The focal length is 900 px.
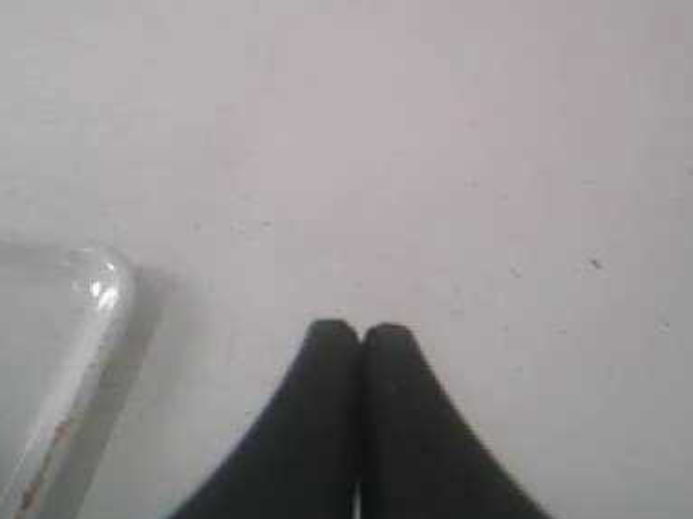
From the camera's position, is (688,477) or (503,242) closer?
(688,477)

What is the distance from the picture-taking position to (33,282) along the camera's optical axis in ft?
1.144

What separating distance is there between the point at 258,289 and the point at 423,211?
0.274ft

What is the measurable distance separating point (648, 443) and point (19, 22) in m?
0.389

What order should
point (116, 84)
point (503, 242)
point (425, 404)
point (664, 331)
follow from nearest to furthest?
1. point (425, 404)
2. point (664, 331)
3. point (503, 242)
4. point (116, 84)

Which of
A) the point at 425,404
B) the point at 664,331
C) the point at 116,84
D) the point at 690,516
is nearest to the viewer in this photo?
the point at 425,404

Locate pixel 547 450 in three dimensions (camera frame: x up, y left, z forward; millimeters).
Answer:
(-62, -66, 305)

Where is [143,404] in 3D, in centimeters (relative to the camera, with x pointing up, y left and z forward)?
(-4.8, 6.8, 31.2)

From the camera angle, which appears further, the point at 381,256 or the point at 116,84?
the point at 116,84

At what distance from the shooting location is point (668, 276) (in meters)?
0.366

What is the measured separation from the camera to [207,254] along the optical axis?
0.366 meters

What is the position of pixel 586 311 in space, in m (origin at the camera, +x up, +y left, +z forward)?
(-0.020, -0.092, 0.351)

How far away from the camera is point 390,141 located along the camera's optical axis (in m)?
0.426

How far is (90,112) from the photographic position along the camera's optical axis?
1.427 feet

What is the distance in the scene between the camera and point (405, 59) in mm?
483

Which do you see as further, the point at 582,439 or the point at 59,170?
the point at 59,170

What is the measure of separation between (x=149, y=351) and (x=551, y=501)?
0.476 feet

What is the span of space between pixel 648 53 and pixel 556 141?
0.113m

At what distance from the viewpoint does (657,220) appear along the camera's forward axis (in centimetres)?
39.2

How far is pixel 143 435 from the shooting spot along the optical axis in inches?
11.94

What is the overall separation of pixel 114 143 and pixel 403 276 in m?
0.155

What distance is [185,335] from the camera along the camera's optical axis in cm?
33.5

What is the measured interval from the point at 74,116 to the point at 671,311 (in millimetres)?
284
